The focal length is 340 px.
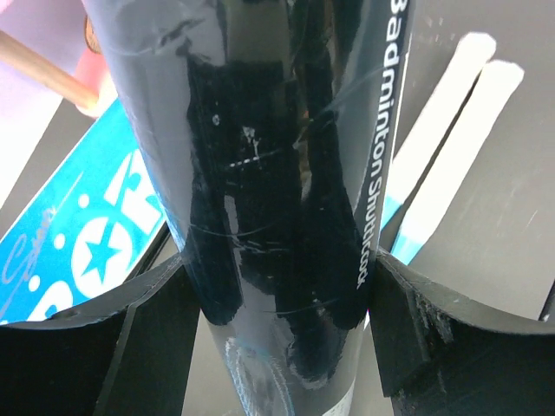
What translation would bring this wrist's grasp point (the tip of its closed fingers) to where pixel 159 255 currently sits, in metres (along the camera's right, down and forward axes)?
(-0.143, 0.035, 0.241)

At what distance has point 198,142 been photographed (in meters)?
0.066

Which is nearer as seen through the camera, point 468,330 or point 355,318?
point 468,330

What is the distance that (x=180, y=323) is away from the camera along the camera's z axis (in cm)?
11.4

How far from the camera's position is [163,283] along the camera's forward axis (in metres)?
0.099

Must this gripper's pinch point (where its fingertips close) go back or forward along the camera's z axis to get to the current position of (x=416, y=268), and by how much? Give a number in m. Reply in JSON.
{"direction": "forward", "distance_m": 0.130}

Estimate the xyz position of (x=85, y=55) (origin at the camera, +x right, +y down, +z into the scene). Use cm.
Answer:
(-30.1, -23.5, 51.3)

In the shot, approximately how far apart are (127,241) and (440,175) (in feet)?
1.130

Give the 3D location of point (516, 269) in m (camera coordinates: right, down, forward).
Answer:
(0.176, 0.045, 0.251)

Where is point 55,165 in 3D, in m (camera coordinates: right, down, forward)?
(-0.355, -0.068, 0.525)

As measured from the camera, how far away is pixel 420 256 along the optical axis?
28.0cm

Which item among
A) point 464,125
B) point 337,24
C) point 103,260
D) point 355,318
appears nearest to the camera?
point 337,24

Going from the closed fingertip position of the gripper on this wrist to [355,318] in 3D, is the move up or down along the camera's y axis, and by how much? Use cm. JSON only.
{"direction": "down", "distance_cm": 1.9}

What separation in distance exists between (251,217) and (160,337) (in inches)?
1.93

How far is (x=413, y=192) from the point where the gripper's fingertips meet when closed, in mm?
175

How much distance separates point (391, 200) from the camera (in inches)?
10.98

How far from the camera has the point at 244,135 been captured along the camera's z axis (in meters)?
0.064

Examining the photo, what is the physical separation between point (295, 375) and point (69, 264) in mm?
412

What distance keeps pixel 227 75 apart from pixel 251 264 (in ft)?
0.153

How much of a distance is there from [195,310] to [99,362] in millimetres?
66

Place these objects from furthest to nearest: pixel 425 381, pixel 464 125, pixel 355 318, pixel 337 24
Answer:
pixel 464 125 → pixel 355 318 → pixel 425 381 → pixel 337 24

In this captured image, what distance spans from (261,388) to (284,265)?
0.076 m

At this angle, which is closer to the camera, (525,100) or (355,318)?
(355,318)

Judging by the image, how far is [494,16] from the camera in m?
0.312

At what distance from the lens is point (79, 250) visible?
0.428 meters

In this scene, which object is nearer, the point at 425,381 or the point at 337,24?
the point at 337,24

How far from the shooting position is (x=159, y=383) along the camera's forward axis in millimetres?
95
